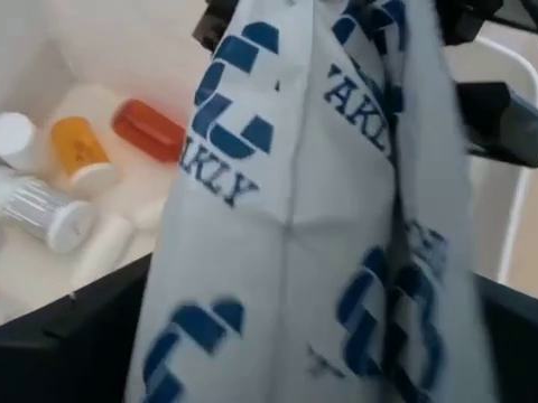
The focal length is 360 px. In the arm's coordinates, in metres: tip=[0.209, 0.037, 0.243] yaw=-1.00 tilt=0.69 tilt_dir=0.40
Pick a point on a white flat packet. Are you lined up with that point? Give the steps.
White flat packet: pixel (307, 213)
Where the gripper would land if lowered vertically: (276, 268)
Offset right in the picture: about -0.005 m, ignoring height (the point only appears right of the landing spot because of the viewpoint)
Offset up in the picture: about 0.002 m
Picture right, in the arm's axes = (cos(yaw), sin(yaw)) = (cos(-1.00), sin(-1.00)) = (0.540, -0.841)
Picture up, in the arm's axes = (-sin(yaw), cos(yaw)) = (0.841, 0.540)
Move = offset right * picture right + offset up * picture up = -0.005 * (0.540, -0.841) + 0.002 * (0.841, 0.540) = (-0.001, 0.005) m
Target = tip + move = (0.209, 0.037) + (-0.001, 0.005) = (0.208, 0.042) m
Distance to move = sqrt((-0.001)^2 + 0.005^2) = 0.005 m
Lined up (within 0.02 m)? 0.005 < 0.02, so yes
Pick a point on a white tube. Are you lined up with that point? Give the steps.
White tube: pixel (111, 240)
Where the gripper would land if lowered vertically: (276, 268)
Offset right in the picture: about -0.103 m
Offset up in the picture: about 0.060 m
Picture right, in the arm's axes = (cos(yaw), sin(yaw)) = (cos(-1.00), sin(-1.00)) = (0.540, -0.841)
Picture up, in the arm's axes = (-sin(yaw), cos(yaw)) = (0.841, 0.540)
Move = offset right * picture right + offset up * picture up = -0.103 * (0.540, -0.841) + 0.060 * (0.841, 0.540) = (-0.005, 0.119) m
Target = tip + move = (0.209, 0.037) + (-0.005, 0.119) = (0.204, 0.156) m
Distance to move = sqrt((-0.005)^2 + 0.119^2) = 0.119 m
Lined up (within 0.02 m)? 0.119 >= 0.02, so no
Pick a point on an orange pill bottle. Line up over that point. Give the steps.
Orange pill bottle: pixel (81, 151)
Where the gripper would land if lowered vertically: (276, 268)
Offset right in the picture: about -0.139 m
Offset up in the picture: about 0.145 m
Picture right, in the arm's axes = (cos(yaw), sin(yaw)) = (cos(-1.00), sin(-1.00)) = (0.540, -0.841)
Picture up, in the arm's axes = (-sin(yaw), cos(yaw)) = (0.841, 0.540)
Move = offset right * picture right + offset up * picture up = -0.139 * (0.540, -0.841) + 0.145 * (0.841, 0.540) = (0.047, 0.195) m
Target = tip + move = (0.209, 0.037) + (0.047, 0.195) = (0.256, 0.232) m
Distance to move = sqrt(0.047^2 + 0.195^2) = 0.201 m
Lined up before moving (within 0.02 m)? 0.201 >= 0.02, so no
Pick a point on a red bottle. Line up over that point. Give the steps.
Red bottle: pixel (151, 129)
Where the gripper would land if lowered vertically: (276, 268)
Offset right in the picture: about -0.073 m
Offset up in the picture: about 0.172 m
Picture right, in the arm's axes = (cos(yaw), sin(yaw)) = (cos(-1.00), sin(-1.00)) = (0.540, -0.841)
Picture up, in the arm's axes = (-sin(yaw), cos(yaw)) = (0.841, 0.540)
Move = offset right * picture right + offset up * picture up = -0.073 * (0.540, -0.841) + 0.172 * (0.841, 0.540) = (0.105, 0.154) m
Target = tip + move = (0.209, 0.037) + (0.105, 0.154) = (0.314, 0.191) m
Distance to move = sqrt(0.105^2 + 0.154^2) = 0.186 m
Lined up before moving (within 0.02 m)? 0.186 >= 0.02, so no
